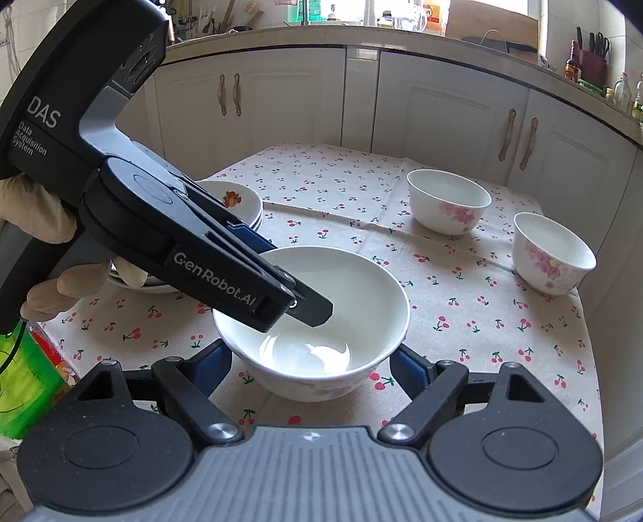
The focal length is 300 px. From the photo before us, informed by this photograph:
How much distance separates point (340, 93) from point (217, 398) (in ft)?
2.499

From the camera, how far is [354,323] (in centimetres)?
17.5

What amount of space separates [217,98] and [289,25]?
550mm

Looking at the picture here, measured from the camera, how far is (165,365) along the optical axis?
0.279 feet

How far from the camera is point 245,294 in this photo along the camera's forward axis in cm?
10.2

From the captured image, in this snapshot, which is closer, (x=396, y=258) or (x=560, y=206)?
(x=396, y=258)

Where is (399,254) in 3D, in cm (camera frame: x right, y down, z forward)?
(9.0, -2.1, 29.8)

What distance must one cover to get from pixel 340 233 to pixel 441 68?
1.847 ft

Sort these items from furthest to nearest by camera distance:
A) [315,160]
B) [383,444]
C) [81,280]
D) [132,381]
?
[315,160] > [81,280] > [132,381] > [383,444]

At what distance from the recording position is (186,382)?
0.077m

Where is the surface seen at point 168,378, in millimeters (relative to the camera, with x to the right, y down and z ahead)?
(-42, 31, 77)

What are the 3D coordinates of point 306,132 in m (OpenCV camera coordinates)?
(-0.015, -0.407, 0.788)

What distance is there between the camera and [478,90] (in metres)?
0.529

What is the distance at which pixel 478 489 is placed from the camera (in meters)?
0.037

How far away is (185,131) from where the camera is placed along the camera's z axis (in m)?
0.943

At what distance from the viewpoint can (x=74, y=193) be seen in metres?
0.076

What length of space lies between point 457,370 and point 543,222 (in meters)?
0.313

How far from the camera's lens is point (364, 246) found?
307mm

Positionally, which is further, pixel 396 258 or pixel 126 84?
pixel 396 258

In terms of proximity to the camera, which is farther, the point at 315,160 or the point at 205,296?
the point at 315,160

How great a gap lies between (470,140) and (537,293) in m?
0.532

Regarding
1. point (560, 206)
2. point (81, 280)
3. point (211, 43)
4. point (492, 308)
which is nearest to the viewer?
point (81, 280)

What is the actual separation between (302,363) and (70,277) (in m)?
0.132
